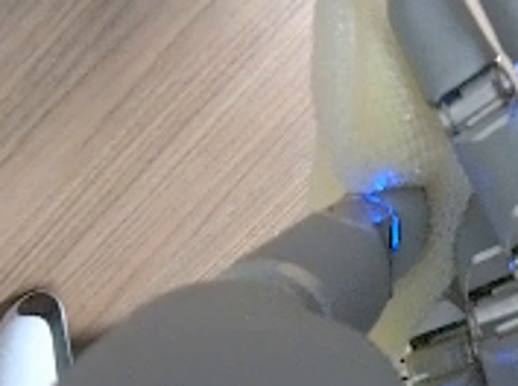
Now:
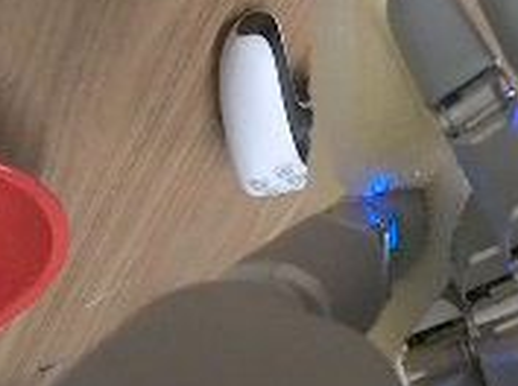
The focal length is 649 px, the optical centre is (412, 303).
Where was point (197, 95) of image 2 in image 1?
out of view
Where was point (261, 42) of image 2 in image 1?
[39, 321]
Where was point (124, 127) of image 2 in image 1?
out of view
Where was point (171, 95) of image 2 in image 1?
out of view
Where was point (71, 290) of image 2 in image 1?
out of view
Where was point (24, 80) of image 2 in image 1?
out of view
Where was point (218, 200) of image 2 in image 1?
out of view
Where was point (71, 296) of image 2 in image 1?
out of view
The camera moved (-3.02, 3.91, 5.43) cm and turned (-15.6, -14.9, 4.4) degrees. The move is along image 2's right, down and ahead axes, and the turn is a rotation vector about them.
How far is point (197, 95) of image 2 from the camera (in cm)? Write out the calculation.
In image 1: out of view, so can't triangulate
Estimated depth ≈ 35.2 cm
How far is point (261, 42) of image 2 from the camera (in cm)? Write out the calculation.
In image 1: (39, 321)
Lens distortion: small, but non-square pixels can throw off triangulation
Estimated depth ≈ 30.9 cm
